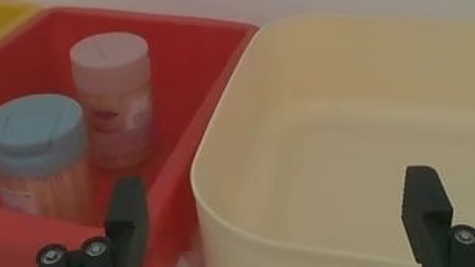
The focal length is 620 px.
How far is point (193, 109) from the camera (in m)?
0.487
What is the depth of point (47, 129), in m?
0.313
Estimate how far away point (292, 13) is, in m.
0.546
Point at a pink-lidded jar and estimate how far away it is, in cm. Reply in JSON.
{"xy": [112, 66], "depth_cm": 38.1}
